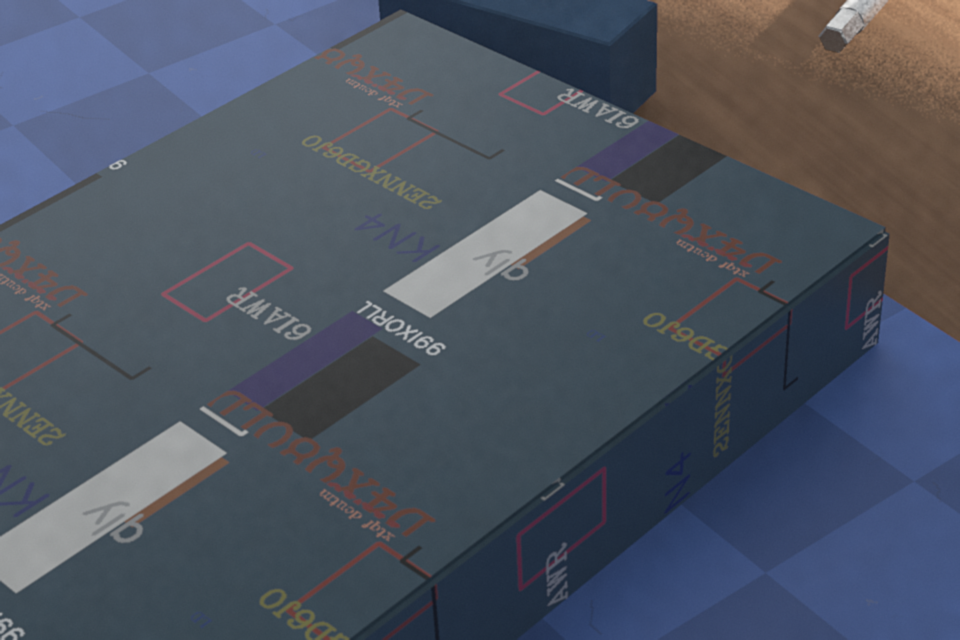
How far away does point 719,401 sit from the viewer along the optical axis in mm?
343

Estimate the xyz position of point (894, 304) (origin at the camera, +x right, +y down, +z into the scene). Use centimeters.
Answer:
(8.3, -0.3, 39.1)

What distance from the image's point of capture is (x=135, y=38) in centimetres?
48.8

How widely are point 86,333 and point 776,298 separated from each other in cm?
12.3

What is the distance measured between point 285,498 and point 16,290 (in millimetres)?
80

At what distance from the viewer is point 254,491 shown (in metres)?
0.316

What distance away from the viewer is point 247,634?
0.957 ft

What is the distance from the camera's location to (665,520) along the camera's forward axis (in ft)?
1.134

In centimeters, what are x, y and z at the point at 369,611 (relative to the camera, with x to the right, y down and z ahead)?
(-1.7, 4.4, 29.4)

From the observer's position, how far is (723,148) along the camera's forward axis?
443mm

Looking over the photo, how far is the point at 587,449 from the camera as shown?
32.1cm

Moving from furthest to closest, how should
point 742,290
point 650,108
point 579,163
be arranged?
point 650,108 > point 579,163 > point 742,290

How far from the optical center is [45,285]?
363 millimetres

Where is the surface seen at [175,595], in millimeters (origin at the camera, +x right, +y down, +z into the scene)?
(-46, 42, 299)

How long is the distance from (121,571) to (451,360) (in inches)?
2.77

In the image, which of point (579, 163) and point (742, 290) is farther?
point (579, 163)

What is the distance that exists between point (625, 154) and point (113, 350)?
109 millimetres

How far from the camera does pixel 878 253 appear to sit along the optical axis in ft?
1.200

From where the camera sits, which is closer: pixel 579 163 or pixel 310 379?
pixel 310 379

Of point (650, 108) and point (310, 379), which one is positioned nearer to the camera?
point (310, 379)

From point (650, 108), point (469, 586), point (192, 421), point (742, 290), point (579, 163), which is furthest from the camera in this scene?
point (650, 108)

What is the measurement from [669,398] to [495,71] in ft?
0.364

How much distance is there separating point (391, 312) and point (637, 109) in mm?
128
